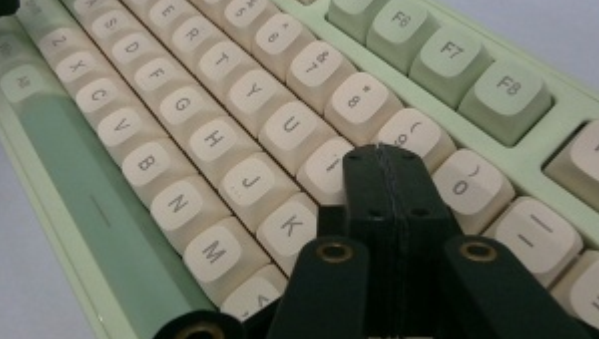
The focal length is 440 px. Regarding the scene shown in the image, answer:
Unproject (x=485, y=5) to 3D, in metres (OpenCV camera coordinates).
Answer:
(0.076, -0.067, 0.169)

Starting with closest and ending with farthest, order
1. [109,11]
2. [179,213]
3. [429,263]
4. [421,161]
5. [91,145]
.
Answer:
1. [429,263]
2. [421,161]
3. [179,213]
4. [91,145]
5. [109,11]

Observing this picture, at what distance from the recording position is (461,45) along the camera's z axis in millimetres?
114

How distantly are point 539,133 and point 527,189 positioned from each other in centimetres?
1.7

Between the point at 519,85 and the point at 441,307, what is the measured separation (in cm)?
6.6

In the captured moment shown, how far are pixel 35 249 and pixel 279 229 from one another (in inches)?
4.09

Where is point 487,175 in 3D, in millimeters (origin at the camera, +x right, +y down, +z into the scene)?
(45, 1, 99)

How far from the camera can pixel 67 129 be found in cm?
15.0

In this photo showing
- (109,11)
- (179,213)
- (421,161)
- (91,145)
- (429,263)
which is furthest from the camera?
(109,11)

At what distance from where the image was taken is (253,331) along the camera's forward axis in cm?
6.2

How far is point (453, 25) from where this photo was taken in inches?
4.72

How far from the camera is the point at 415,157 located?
103 millimetres

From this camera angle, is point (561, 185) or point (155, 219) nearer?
point (561, 185)

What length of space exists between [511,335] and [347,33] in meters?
0.11

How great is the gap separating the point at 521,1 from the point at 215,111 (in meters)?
0.13

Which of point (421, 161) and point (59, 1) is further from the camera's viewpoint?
point (59, 1)

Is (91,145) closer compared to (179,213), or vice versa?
(179,213)

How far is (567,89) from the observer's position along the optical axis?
0.11 m

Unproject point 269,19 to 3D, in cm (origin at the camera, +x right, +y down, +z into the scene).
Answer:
(-1.0, -5.1, 14.6)

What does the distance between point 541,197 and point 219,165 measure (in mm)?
85

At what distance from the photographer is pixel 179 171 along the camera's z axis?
0.428ft

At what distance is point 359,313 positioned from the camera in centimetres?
5.4

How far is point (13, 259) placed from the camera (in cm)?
16.5
